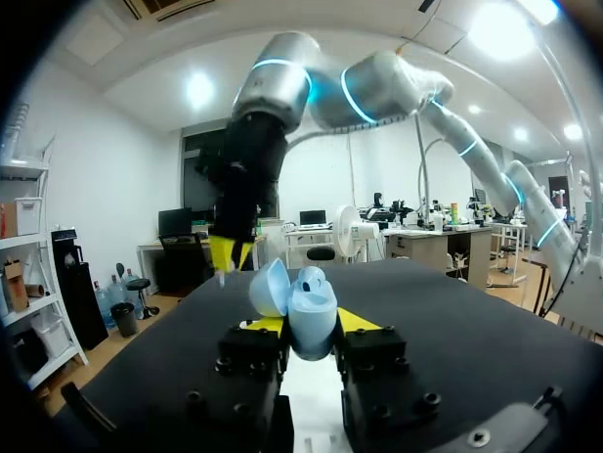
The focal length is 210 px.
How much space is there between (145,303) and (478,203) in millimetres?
3629

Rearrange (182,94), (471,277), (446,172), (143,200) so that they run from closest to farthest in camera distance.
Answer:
1. (471,277)
2. (182,94)
3. (143,200)
4. (446,172)

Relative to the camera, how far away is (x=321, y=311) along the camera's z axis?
3.83 inches

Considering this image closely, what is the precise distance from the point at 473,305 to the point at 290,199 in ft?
8.839

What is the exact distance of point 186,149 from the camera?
9.536 feet

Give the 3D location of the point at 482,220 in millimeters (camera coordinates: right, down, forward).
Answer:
(1762, -74, 1435)

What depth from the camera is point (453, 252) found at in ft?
5.100

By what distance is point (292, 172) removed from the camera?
284.1 cm

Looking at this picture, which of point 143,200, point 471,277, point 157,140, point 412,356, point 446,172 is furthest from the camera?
point 446,172

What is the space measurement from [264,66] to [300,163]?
2704mm

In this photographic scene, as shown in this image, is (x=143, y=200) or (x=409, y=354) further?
(x=143, y=200)

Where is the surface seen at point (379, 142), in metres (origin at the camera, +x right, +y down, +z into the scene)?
(1.151, -1.265, 2.735)

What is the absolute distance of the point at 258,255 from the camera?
2.192 metres

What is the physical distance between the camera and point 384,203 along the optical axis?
2765 mm

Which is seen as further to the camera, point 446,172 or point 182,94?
point 446,172

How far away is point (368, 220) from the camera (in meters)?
1.804

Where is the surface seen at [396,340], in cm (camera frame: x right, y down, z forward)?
(4.0, 4.9, 7.1)

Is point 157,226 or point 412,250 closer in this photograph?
point 412,250

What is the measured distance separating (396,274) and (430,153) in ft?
10.324

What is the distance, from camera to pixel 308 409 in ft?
0.415

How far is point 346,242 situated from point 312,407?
1139 mm

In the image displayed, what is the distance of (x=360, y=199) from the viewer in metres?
2.791

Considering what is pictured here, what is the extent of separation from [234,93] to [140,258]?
2.402m
